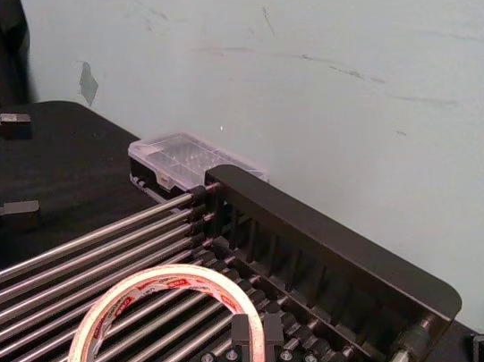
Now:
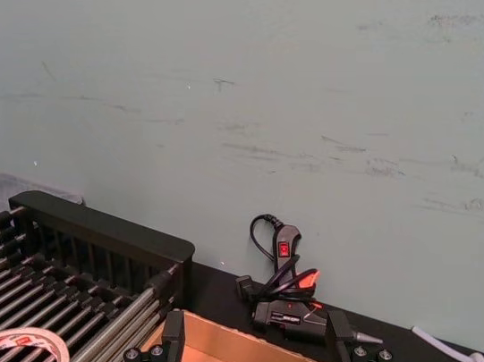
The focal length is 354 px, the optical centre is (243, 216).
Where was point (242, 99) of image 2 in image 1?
out of view
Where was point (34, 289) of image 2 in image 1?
hidden
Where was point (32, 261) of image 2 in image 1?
[212, 244]
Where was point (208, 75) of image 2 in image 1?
out of view
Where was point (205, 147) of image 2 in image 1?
[479, 145]
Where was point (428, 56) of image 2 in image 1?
out of view
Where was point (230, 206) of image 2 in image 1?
out of view
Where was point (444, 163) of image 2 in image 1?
out of view
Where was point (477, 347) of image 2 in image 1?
out of view
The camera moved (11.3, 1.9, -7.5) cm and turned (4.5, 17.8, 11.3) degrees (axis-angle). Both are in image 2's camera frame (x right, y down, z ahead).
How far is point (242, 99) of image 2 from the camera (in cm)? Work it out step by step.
Same point in image 1: out of view, so can't triangulate
Depth ≈ 33.0 cm
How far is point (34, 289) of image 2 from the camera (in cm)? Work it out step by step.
Same point in image 1: hidden, so can't triangulate
Depth ≈ 35.4 cm
